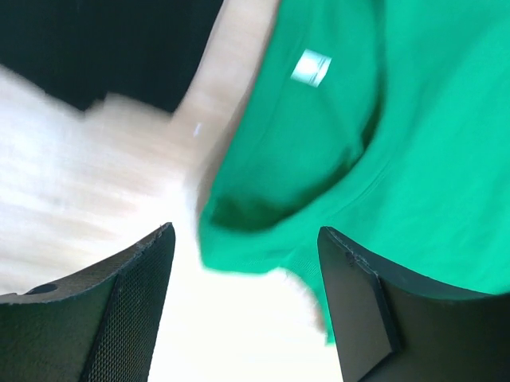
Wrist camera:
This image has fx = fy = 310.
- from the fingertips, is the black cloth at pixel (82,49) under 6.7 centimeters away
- no
